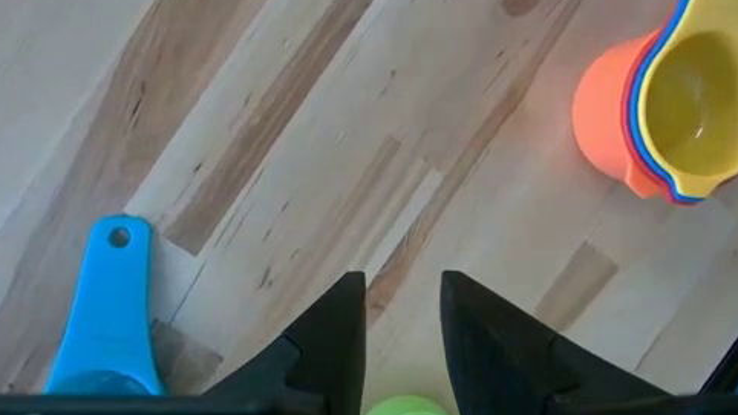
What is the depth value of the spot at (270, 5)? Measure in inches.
10.0 inches
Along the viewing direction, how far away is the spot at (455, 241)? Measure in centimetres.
28.7 centimetres
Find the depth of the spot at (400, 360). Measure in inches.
11.5 inches
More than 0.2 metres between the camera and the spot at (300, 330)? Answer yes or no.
no
